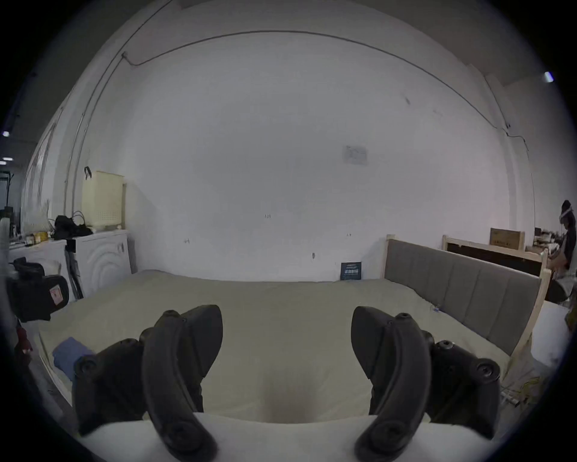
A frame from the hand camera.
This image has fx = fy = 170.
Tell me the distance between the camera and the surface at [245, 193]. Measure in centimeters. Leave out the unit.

116.7

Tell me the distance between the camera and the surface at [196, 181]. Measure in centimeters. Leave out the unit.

113.0

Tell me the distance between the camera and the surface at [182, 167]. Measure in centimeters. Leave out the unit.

110.9

